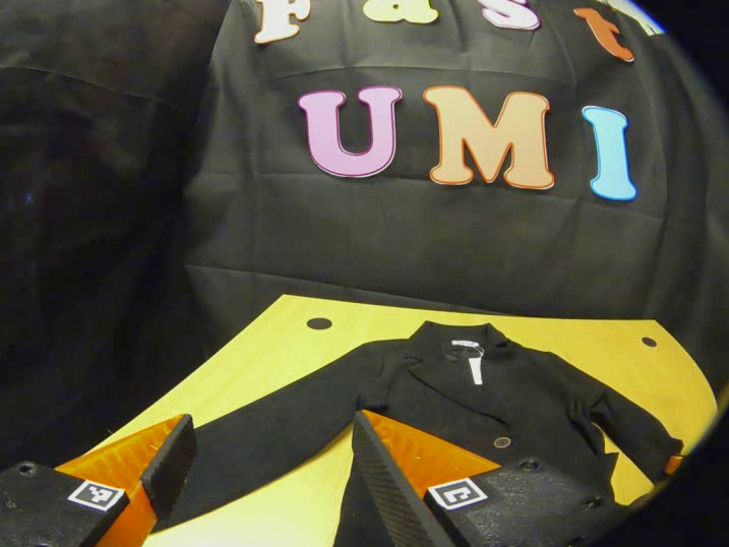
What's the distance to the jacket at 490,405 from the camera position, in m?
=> 0.400 meters.
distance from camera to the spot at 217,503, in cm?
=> 21.6 centimeters.
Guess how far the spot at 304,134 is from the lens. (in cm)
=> 78.9 centimeters.
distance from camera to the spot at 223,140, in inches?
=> 31.6 inches.
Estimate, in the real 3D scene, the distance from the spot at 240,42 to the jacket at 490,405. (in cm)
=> 120.6 centimeters.
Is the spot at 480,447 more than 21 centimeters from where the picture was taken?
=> Yes.
